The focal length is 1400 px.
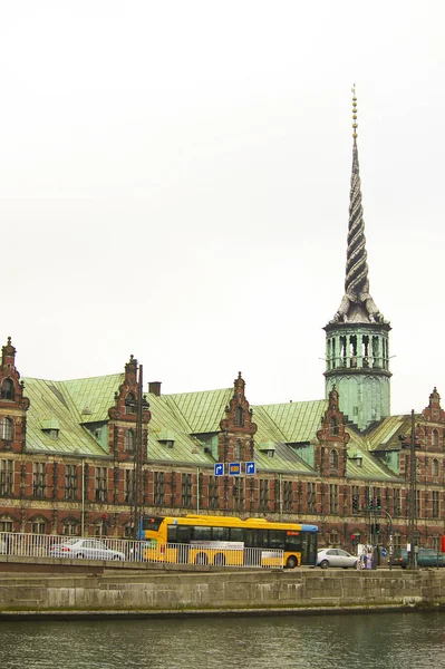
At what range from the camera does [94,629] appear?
69.5 meters

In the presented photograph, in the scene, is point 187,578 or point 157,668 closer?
point 157,668

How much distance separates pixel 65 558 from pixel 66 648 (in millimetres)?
13966

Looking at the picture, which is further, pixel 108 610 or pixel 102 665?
pixel 108 610

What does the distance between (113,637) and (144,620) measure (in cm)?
761

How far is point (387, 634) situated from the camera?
245 feet

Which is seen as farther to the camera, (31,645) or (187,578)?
(187,578)

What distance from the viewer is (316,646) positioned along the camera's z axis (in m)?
68.2

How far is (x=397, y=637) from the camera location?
7381 cm

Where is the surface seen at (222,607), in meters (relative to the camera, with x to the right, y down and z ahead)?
(0.00, 15.29, 78.25)

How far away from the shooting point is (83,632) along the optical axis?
67938 mm

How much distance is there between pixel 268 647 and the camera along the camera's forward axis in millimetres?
67312

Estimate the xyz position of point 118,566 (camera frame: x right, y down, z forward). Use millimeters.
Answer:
(-5780, 12959, 77750)

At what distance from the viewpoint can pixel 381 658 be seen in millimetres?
65125

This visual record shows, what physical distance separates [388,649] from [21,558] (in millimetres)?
20039

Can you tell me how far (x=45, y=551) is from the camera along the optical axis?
7988cm

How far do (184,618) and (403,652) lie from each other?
1414 cm

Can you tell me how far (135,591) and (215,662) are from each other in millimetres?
13642

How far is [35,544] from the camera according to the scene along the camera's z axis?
7925 centimetres

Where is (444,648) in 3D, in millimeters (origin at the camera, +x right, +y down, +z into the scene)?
(11046, 15626, 69438)

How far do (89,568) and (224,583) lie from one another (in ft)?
25.4
